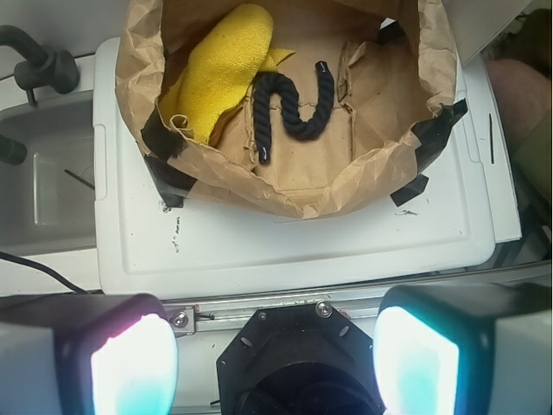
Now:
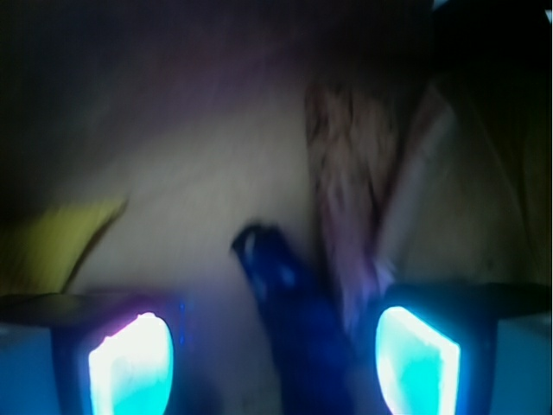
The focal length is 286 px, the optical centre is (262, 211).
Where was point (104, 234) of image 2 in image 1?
[287, 56]
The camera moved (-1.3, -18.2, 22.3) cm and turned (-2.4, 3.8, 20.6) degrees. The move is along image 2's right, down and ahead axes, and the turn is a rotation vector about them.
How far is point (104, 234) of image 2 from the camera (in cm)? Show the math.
Same point in image 1: (287, 56)
Lens distortion: small
Without the rotation = (287, 56) rotated by (2.4, -3.8, -20.6) degrees = (209, 44)
Shift in y = 44 - 234 = -190 px
Pixels from centre = 44 - 211 = -167 px
Depth = (focal length * move down - pixels from centre * move ahead) / shift = (286 * (-18.2) - (-167) * 22.3) / (-190) = (-5205.2 - (-3724.1)) / (-190) = -1481.1 / (-190) = 7.8 cm
